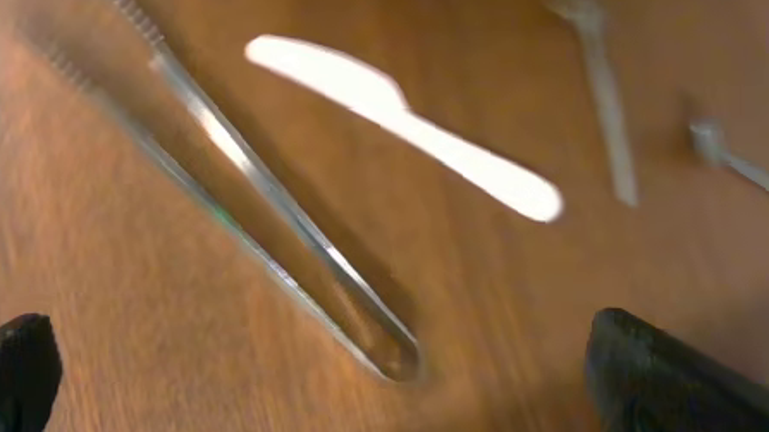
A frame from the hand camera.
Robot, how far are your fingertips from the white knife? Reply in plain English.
The white knife is 19.4 centimeters away.
